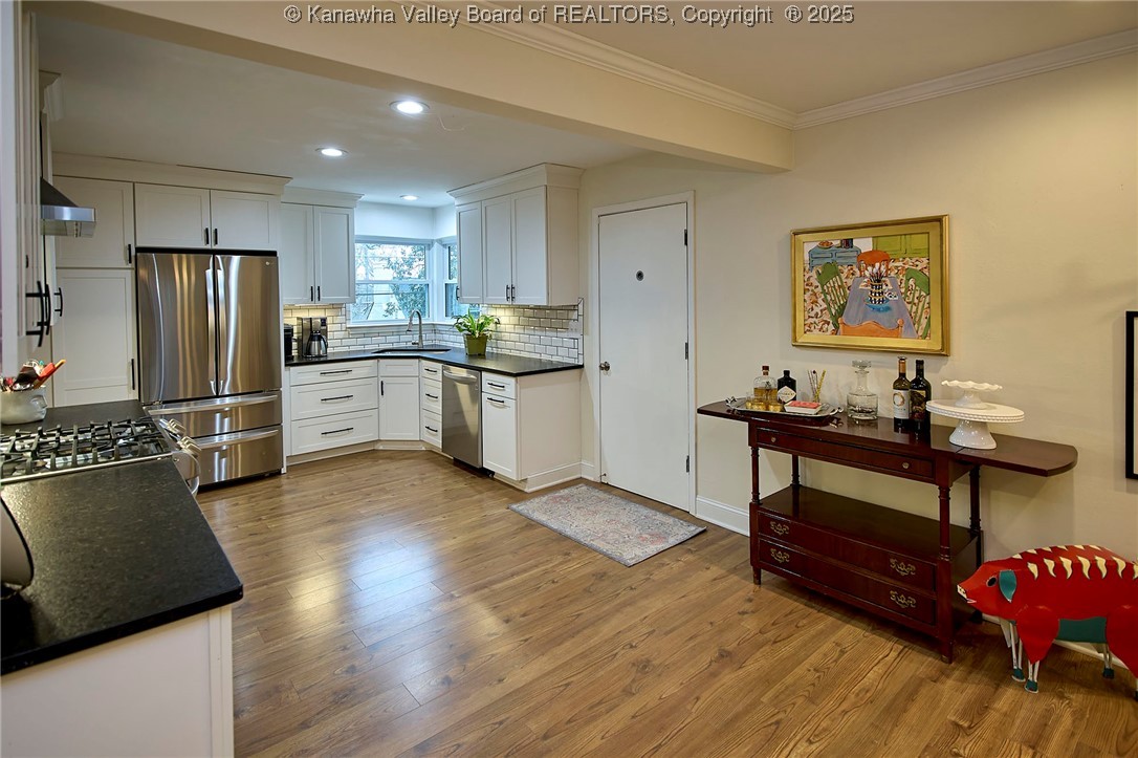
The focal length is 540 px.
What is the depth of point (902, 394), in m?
2.322
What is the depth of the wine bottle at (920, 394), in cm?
231.0
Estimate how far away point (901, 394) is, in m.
2.322
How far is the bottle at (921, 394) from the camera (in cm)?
231.0
